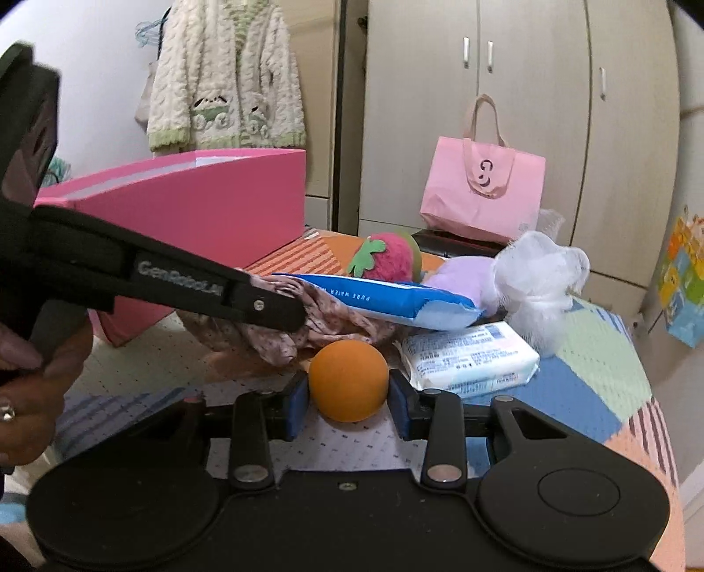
Tell which is farther away: the floral cloth at (326, 321) or the orange ball at (348, 381).
The floral cloth, I'd say.
What distance is the white tissue pack at (471, 357) from the camera at (metres)? Roughly is fine.
It's 0.18m away.
Need depth of the point at (475, 58) from the camera. (in metres) Roughly is fine.
Maybe 0.70m.
Depth to the point at (258, 137), please. (in metres) Roughly is fine.
0.97m from the camera.
Please report the distance between the lens and the point at (394, 304). (in metres) Roughly is fine.
It's 0.16m away.
How far away from the viewer does the point at (217, 329) sit (metres)? Roughly is fine.
It's about 0.16m away.
